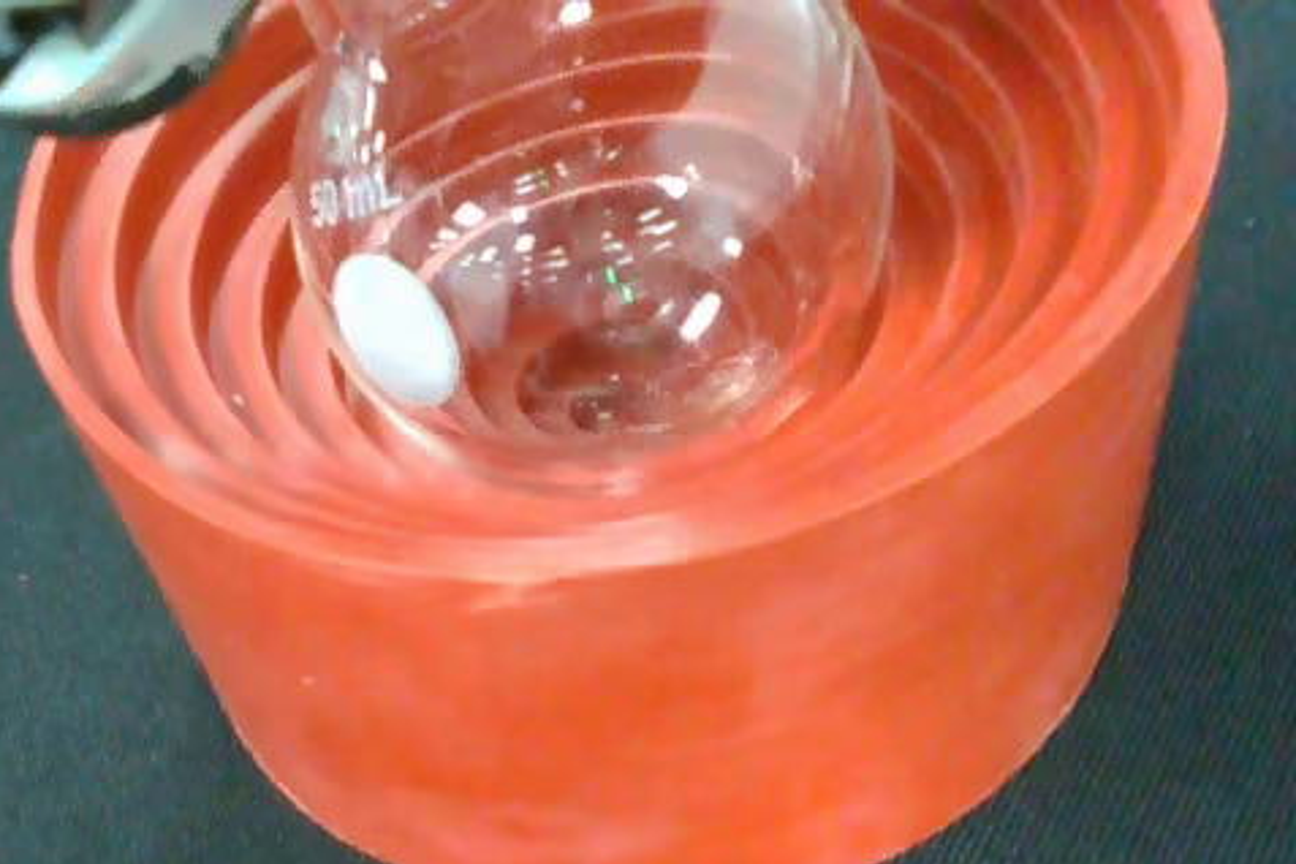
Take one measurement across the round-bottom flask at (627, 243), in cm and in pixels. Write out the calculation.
Actual size ≈ 4.7 cm
Endpoints: (300, 243), (884, 243)
Apparent size = 884 - 300 = 584 px
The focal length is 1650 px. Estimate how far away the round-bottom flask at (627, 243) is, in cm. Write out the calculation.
Distance = focal length × actual size / apparent size = 1650 × 4.7 / 584 = 13.3 cm
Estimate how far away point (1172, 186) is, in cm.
11.6
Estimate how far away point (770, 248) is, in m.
0.132
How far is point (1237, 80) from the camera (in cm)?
19.5
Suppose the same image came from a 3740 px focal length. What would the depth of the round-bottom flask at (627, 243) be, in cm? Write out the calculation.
Distance = focal length × actual size / apparent size = 3740 × 4.7 / 584 = 30.1 cm
